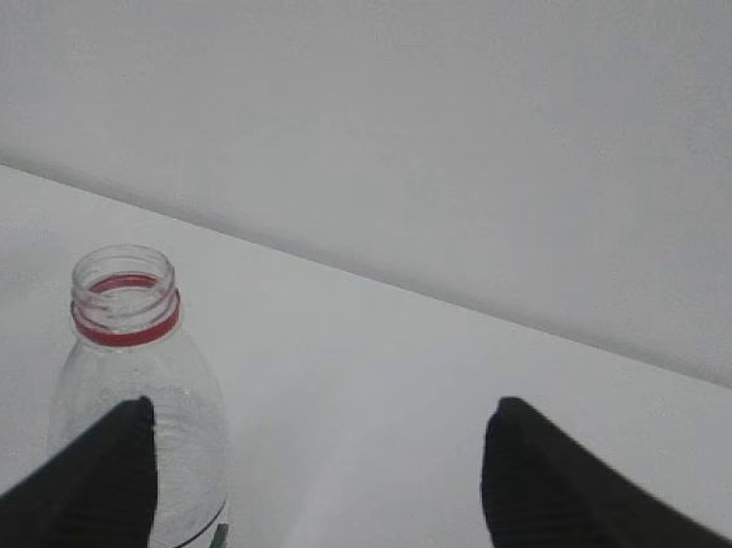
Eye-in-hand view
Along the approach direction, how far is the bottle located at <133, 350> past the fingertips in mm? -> That'd be 66 millimeters.
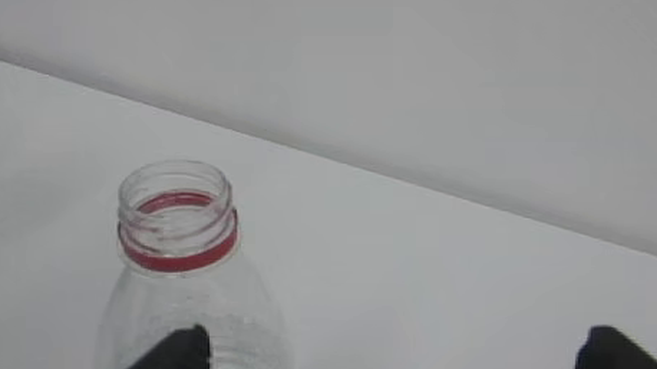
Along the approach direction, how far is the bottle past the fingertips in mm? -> That'd be 67 millimeters.
